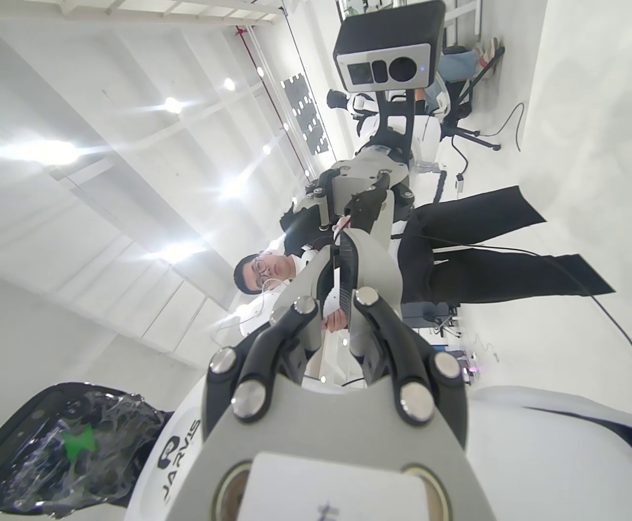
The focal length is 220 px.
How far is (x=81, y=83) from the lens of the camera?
308.9 centimetres

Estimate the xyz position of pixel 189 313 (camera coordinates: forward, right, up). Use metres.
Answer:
(3.916, -2.590, -1.236)

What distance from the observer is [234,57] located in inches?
211.24

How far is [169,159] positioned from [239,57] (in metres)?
3.614

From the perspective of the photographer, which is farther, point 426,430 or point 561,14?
point 561,14

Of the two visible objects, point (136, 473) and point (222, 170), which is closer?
point (136, 473)

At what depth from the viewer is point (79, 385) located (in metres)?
0.403

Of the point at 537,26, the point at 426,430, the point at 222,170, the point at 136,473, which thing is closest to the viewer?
the point at 426,430

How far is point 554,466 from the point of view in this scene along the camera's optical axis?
0.225 meters

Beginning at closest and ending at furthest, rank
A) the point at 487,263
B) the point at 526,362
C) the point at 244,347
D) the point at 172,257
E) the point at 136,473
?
1. the point at 244,347
2. the point at 136,473
3. the point at 487,263
4. the point at 526,362
5. the point at 172,257

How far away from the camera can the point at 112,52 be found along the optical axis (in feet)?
11.306

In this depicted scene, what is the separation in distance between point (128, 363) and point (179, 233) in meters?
2.099

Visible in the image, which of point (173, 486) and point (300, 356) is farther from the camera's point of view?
point (173, 486)

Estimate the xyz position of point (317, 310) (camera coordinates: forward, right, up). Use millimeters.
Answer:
(85, -7, -26)

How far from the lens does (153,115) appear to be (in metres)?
3.812

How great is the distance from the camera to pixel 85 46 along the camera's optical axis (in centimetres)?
317.4

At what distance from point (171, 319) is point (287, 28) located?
703.1 cm

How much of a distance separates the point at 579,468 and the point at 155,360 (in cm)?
486.9

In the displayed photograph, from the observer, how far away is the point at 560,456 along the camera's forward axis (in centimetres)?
23.0

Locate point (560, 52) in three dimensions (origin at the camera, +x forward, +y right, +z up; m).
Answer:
(0.267, 0.276, 0.235)

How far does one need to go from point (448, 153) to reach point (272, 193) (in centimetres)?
421.4

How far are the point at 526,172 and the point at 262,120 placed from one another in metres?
6.644

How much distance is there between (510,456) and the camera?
0.239 metres
